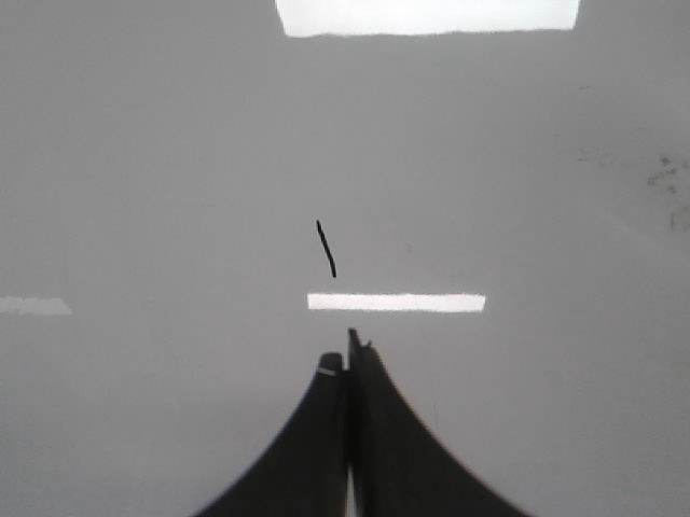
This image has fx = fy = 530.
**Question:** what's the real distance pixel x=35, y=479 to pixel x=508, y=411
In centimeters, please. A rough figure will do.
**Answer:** 32

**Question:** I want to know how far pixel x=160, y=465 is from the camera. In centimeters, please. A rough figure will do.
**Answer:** 35

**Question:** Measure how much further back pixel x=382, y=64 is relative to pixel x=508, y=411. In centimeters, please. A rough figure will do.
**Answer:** 5

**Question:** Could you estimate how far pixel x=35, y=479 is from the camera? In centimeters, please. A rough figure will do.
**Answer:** 35

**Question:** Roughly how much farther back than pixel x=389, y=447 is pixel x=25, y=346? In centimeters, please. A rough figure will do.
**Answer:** 30

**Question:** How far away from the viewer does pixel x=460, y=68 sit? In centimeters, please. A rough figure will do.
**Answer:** 40

